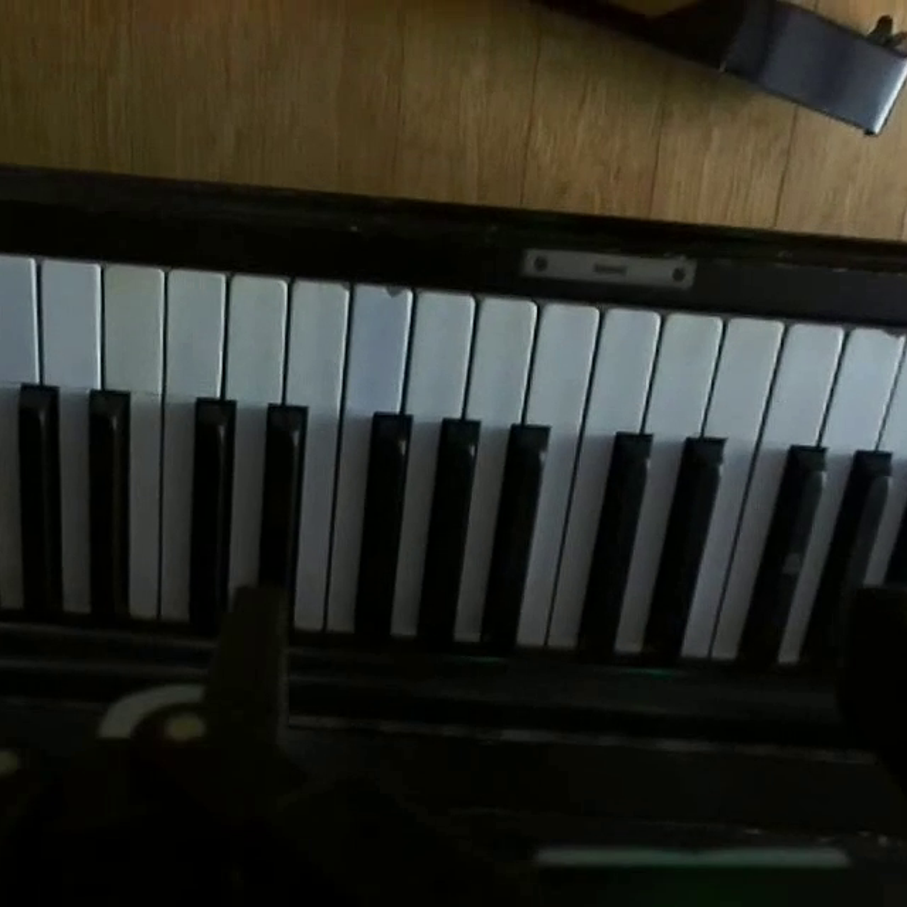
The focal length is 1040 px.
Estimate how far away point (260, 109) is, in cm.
110.5
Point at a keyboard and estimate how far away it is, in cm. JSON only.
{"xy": [77, 398], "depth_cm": 40.8}
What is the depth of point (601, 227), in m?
0.437
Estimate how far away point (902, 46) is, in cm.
98.6
